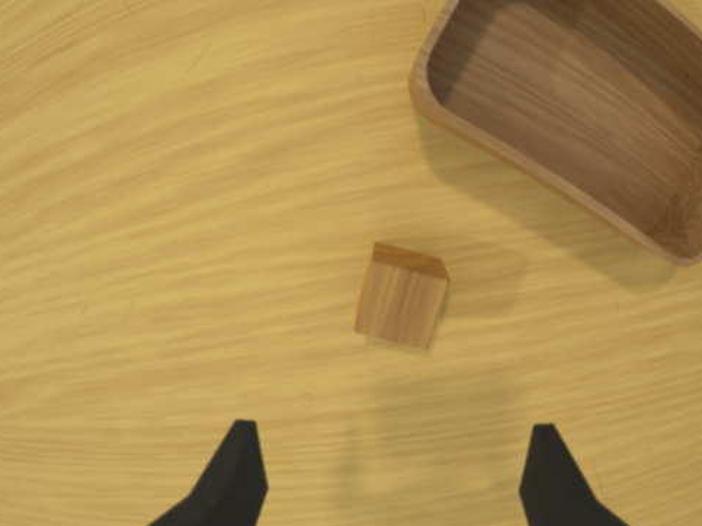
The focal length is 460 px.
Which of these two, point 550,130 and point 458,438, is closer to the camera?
point 550,130

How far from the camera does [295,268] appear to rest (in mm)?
225

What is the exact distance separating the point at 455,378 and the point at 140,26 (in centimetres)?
24.5

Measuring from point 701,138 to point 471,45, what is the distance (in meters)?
0.131

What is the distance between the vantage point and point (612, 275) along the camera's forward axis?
0.214m

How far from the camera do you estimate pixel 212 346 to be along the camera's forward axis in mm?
241

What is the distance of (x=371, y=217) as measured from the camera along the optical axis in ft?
0.705

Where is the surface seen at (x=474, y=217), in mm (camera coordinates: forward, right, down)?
(211, 58, -22)

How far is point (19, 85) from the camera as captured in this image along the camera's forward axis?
204 mm

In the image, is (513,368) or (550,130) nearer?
(550,130)

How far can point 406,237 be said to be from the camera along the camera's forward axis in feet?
0.710

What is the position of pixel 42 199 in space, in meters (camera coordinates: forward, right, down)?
(0.223, -0.176, -0.038)

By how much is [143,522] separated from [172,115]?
0.957ft

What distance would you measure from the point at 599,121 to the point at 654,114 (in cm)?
3.3

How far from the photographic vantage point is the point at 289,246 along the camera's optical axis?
0.727 ft

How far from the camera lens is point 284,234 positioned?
22.0 cm
